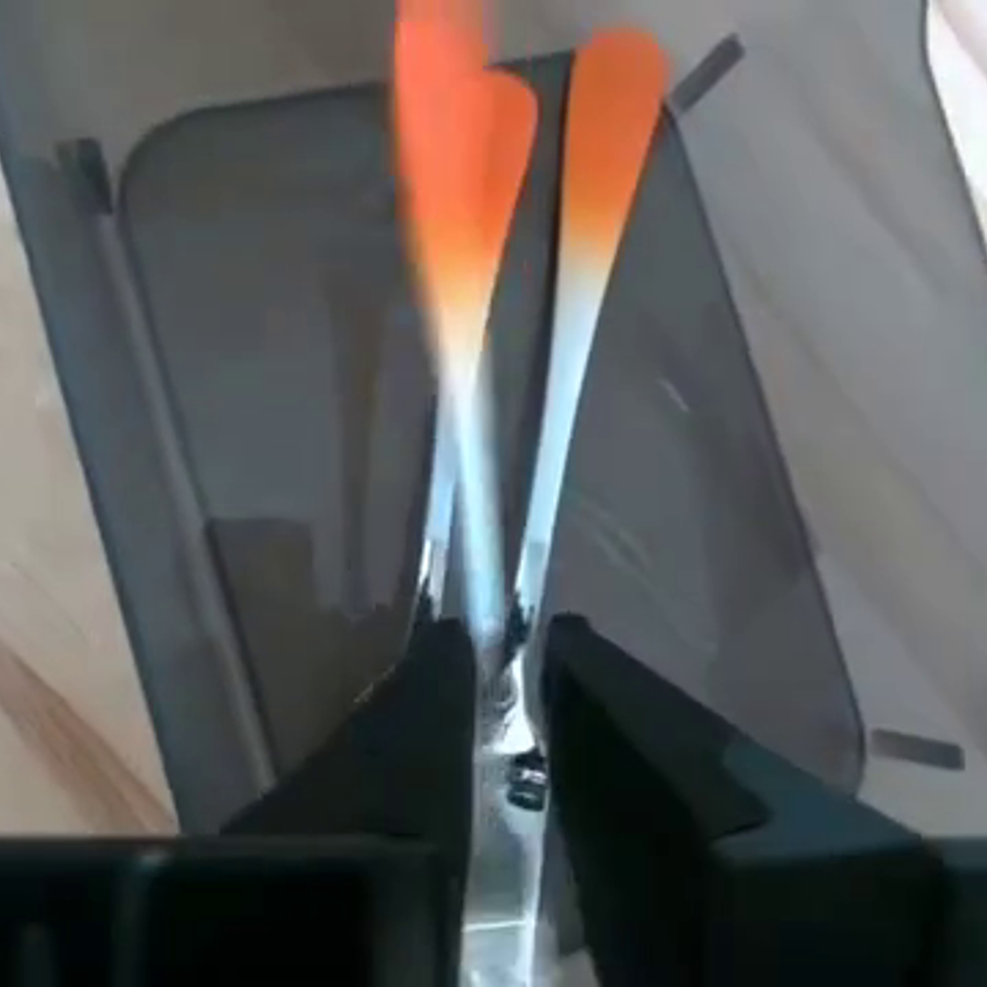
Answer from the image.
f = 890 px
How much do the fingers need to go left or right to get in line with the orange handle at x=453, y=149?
7 millimeters left
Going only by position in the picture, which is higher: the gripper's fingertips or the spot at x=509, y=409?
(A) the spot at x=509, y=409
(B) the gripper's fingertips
A
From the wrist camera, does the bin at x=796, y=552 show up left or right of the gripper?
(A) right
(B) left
A
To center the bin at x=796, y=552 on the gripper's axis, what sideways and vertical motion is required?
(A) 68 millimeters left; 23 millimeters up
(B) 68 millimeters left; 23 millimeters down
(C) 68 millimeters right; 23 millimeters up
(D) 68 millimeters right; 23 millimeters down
D
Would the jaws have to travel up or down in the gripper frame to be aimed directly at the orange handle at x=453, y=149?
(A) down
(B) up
B
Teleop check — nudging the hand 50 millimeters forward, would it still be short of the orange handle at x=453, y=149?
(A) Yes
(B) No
A
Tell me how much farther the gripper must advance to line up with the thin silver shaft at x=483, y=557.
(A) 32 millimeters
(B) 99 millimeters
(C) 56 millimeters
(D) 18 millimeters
C
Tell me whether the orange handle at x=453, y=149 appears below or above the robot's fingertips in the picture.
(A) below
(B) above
B
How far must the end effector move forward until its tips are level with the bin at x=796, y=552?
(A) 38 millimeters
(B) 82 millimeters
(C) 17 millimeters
B
